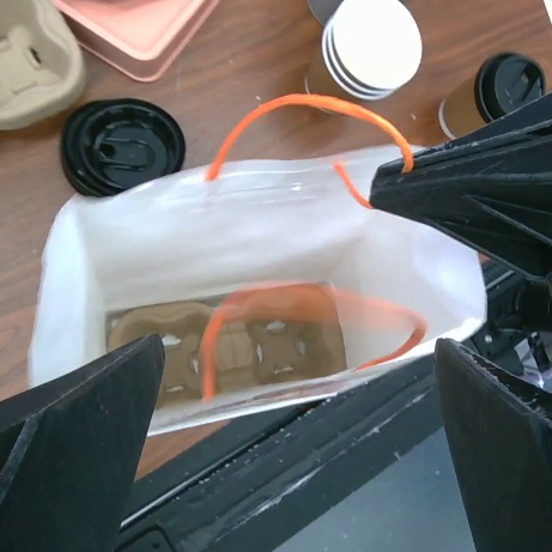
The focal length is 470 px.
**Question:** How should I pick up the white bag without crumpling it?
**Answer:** Lift it gently by both handles together, keeping it upright.

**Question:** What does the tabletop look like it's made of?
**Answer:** Wood or a wood-look laminate

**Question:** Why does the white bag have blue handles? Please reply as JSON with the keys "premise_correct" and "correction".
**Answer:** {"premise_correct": false, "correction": "The handles on the white bag are orange, not blue."}

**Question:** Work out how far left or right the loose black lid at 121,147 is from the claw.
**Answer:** Left: 0.166 m

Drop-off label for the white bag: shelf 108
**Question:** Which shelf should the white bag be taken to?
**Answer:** Shelf 108

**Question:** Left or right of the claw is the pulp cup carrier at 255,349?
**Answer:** Left

